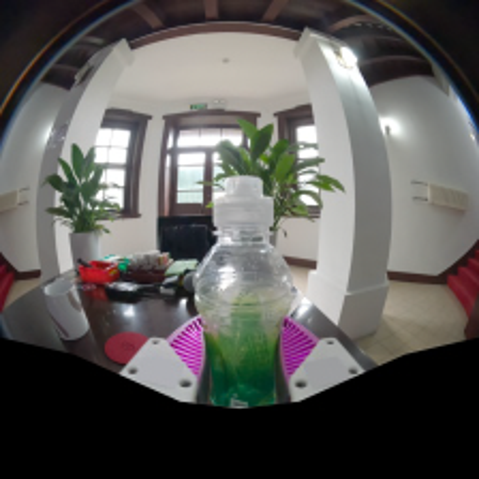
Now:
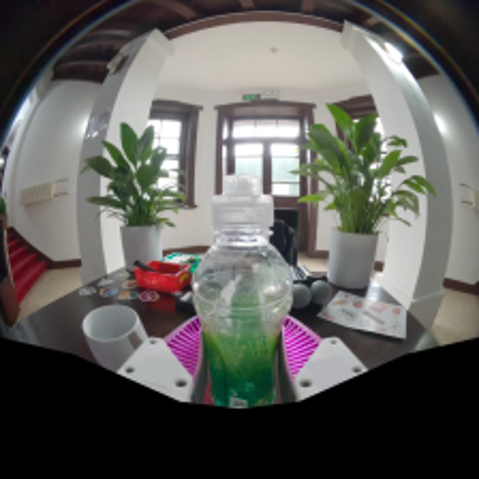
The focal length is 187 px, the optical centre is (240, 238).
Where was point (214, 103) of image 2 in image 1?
[163, 113]
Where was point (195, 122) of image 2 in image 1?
[143, 132]
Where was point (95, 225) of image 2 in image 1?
[50, 234]
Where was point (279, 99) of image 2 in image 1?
[225, 108]
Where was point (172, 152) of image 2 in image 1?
[119, 162]
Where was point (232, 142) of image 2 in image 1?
[176, 151]
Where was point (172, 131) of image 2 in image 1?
[121, 140]
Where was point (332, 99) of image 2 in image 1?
[278, 108]
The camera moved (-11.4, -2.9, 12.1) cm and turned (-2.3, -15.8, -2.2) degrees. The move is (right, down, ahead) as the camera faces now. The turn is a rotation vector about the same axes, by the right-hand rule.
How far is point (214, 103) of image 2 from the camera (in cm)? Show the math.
Same point in image 1: (163, 113)
Lens distortion: too large to triangulate
Depth by eye ≈ 294.6 cm
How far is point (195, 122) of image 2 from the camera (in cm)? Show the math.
Same point in image 1: (143, 132)
Lens distortion: too large to triangulate
Depth by eye ≈ 302.0 cm
